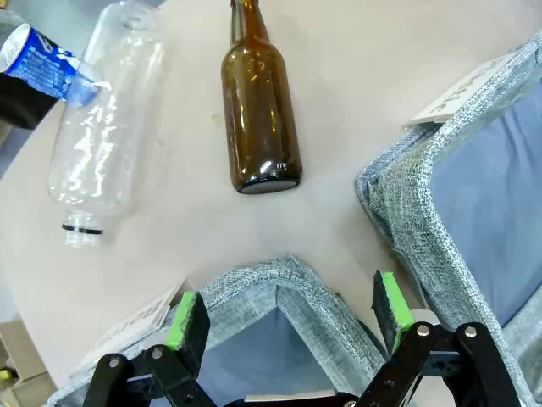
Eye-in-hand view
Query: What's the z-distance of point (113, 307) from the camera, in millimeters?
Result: 274 mm
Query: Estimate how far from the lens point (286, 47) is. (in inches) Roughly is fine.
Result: 11 in
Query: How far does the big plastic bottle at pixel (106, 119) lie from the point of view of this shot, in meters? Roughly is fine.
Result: 0.28 m
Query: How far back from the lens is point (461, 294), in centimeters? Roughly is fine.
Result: 13 cm
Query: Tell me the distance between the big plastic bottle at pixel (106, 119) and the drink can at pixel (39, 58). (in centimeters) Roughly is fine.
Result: 11 cm
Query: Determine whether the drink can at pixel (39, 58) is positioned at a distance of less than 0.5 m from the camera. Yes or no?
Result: yes
